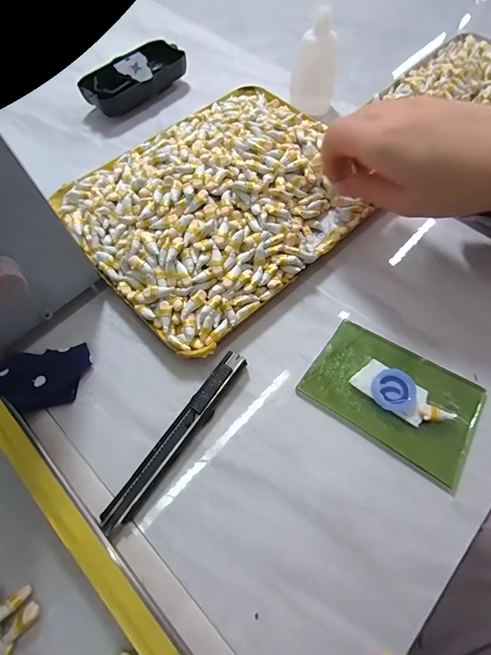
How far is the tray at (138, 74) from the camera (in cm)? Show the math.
Edges: (89, 103), (182, 50)
Real size across the view ≈ 11.3 cm
Size in the image = √((182 − 89)² + (103 − 50)²) = 107 px
Focal length ≈ 340 px
Depth = focal length × real size / size in the image = 340 × 11.3 / 107 = 35.9 cm
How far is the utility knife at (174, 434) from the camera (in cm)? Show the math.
Edges: (241, 356), (103, 533)
Real size across the view ≈ 13.9 cm
Size in the image = √((241 − 103)² + (533 − 356)²) = 224 px
Depth = focal length × real size / size in the image = 340 × 13.9 / 224 = 21.1 cm
